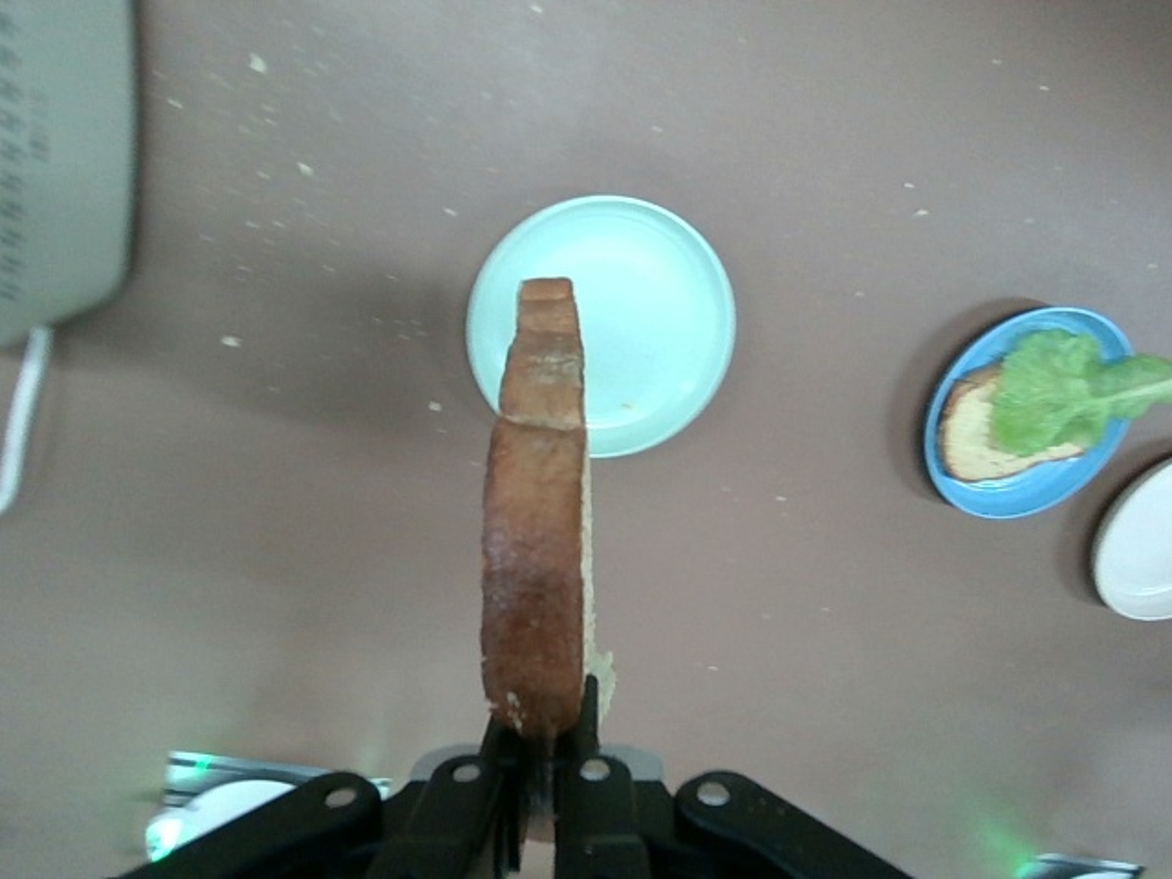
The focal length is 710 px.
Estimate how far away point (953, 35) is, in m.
0.508
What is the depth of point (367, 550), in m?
0.596
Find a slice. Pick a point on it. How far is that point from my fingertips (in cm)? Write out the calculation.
Where the fingertips would meet: at (547, 715), depth ≈ 16.4 cm
Slice: at (539, 530), depth ≈ 11.8 cm
Ahead = object depth - fingertip depth = 11.8 - 16.4 = -4.6 cm
Right of the fingertips ≈ 0.2 cm
Down from the fingertips ≈ -4.8 cm
Straight-line distance = √(ahead² + right² + down²) = √((-4.6)² + 0.2² + (-4.8)²) = 6.7 cm
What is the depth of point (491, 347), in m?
0.528
